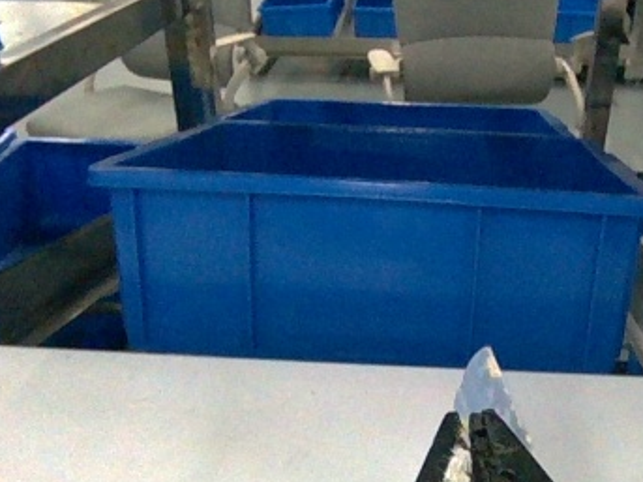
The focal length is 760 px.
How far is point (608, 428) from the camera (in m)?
0.53
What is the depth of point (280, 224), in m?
0.63
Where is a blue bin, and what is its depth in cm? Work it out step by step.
Pixel: (276, 239)
Opposite edges: (118, 232), (636, 256)
Apparent size = √((636 - 118)² + (256 - 232)²) = 519 px
Actual size ≈ 43.3 cm
Depth = focal length × actual size / apparent size = 760 × 43.3 / 519 = 63.4 cm
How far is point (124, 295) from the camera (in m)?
0.66
